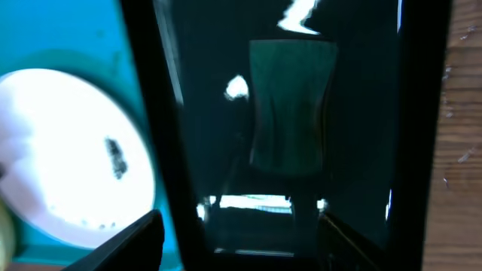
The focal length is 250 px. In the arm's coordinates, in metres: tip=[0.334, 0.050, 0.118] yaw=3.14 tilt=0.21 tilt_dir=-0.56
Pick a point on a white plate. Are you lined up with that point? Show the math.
White plate: pixel (64, 124)
Spot straight below the gripper: (264, 135)
Gap right in the picture ≈ -0.196 m
Gap up in the picture ≈ -0.003 m
Picture right, in the arm's axes = (cos(yaw), sin(yaw)) = (cos(3.14), sin(3.14)) = (-1.000, 0.002)
Picture up, in the arm's axes = (-sin(yaw), cos(yaw)) = (-0.002, -1.000)
Move = gap right · picture right + gap up · picture up = -0.196 · (-1.000, 0.002) + (-0.003) · (-0.002, -1.000) = (0.196, 0.003) m
Target = tip + move = (0.334, 0.050) + (0.196, 0.003) = (0.530, 0.053) m
Length of the move = √(0.196² + 0.003²) = 0.196 m
Lined up (within 0.02 m)? 0.196 ≥ 0.02, so no
